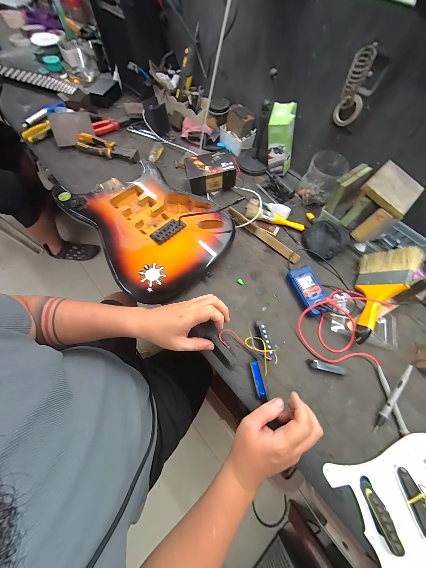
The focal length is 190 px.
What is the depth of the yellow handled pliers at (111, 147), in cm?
61.8
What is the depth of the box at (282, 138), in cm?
55.2
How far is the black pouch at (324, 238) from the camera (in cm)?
48.1
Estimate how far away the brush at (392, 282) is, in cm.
40.0
